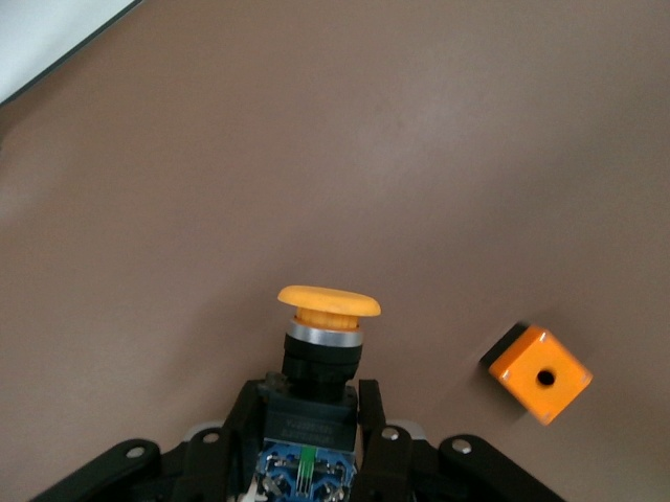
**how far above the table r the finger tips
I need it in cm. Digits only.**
33.5

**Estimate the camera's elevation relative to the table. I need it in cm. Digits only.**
49.7

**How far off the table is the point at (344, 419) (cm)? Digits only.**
36.2

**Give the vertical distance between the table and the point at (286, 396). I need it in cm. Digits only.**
35.8

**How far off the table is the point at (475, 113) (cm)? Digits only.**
0.0

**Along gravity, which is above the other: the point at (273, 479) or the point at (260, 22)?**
point at (273, 479)

